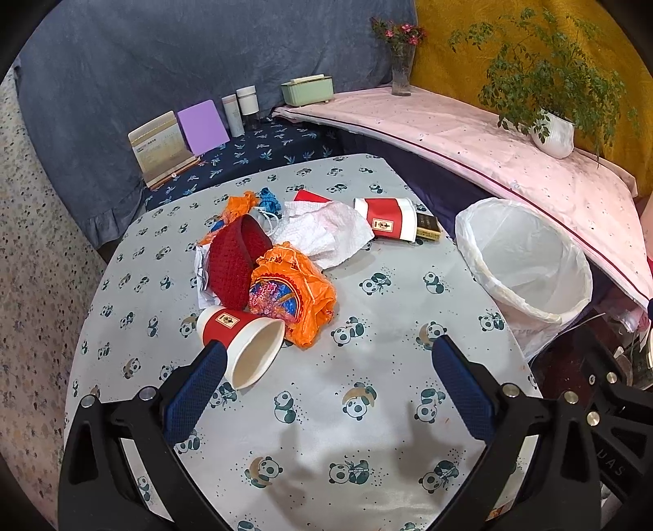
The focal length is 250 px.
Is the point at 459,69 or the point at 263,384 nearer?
the point at 263,384

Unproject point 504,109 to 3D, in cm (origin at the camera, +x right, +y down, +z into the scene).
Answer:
(52.5, -46.0, 49.5)

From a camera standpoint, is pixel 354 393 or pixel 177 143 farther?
pixel 177 143

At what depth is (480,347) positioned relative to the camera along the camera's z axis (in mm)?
222

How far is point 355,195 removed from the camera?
16.92 inches

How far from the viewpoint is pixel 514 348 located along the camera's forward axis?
211mm

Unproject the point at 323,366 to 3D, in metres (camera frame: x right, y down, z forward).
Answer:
(-0.004, 0.102, 0.238)

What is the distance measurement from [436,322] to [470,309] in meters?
0.048

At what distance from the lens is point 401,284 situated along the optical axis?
29.4 cm

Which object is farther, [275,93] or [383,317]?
[275,93]

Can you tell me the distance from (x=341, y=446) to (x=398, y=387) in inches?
3.07

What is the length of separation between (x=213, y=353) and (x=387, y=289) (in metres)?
0.232

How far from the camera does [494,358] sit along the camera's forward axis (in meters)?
0.210

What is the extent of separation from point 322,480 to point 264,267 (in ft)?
0.748

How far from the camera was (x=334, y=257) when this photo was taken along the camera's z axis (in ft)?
0.977

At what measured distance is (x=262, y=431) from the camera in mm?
196

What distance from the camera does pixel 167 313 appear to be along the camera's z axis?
30.4cm
